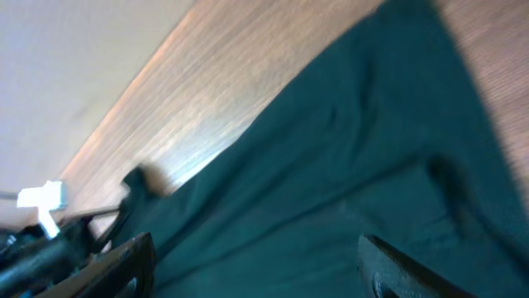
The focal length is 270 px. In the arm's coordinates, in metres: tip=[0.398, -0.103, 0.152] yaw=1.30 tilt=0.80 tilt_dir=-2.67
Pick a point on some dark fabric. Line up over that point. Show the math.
Dark fabric: at (366, 156)
Where the gripper would land: (372, 210)
Offset right in the image ≈ -0.003 m
Offset up in the image ≈ 0.045 m
Image right, in the arm's axes = (cos(yaw), sin(yaw)) = (cos(1.30), sin(1.30)) = (0.267, 0.964)
Image up, in the arm's axes = (-sin(yaw), cos(yaw)) = (-0.964, 0.267)
Move = offset right × image right + offset up × image up = -0.003 × (0.267, 0.964) + 0.045 × (-0.964, 0.267) = (-0.044, 0.009) m
New position = tip + move = (0.398, -0.103) + (-0.044, 0.009) = (0.354, -0.094) m
Distance to move = √((-0.044)² + 0.009²) = 0.045 m
Already lined up (within 0.02 m)? 0.045 ≥ 0.02, so no
